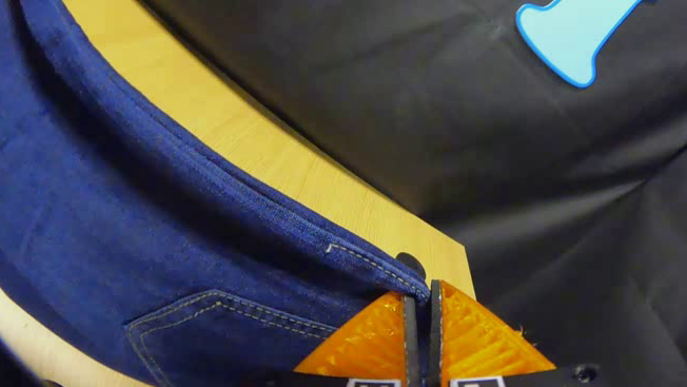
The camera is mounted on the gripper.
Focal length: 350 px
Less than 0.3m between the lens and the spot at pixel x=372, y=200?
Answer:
No
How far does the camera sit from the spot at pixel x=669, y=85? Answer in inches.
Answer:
About 14.4in
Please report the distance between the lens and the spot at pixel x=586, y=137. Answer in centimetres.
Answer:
About 46.4cm
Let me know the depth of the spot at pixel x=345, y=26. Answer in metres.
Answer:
About 0.416m
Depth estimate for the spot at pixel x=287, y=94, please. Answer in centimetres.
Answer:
About 49.7cm
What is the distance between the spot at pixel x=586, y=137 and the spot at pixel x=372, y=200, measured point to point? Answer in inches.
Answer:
About 15.5in
